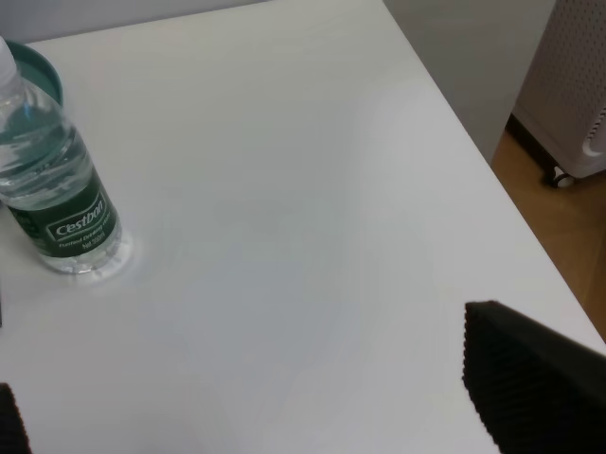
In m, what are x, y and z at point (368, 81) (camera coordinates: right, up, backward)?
(0.063, 0.145, -0.574)

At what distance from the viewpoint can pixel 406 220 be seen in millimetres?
463

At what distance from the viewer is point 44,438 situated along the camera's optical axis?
0.357 m

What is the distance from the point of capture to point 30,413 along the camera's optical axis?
369 mm

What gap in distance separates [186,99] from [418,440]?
37.2cm

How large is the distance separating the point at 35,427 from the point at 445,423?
25.5 centimetres

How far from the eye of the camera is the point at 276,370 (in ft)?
1.265

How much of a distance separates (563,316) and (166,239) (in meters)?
0.299

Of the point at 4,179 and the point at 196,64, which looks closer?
the point at 4,179

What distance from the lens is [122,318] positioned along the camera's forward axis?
412mm

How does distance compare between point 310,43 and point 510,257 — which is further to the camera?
point 310,43

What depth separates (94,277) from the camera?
0.431m

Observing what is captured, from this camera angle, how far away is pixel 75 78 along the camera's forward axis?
1.898 ft

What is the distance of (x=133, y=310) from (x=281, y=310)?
0.106 meters

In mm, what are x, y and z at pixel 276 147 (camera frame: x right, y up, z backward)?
(-26, 73, -518)

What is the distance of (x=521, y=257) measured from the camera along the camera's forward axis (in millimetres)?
441

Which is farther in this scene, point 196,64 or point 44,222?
point 196,64

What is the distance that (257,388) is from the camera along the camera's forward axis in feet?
1.240

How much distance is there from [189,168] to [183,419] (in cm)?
22.1

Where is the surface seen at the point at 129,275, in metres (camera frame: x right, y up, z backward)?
(-0.131, -0.036, -0.433)

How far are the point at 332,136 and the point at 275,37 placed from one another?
165 millimetres
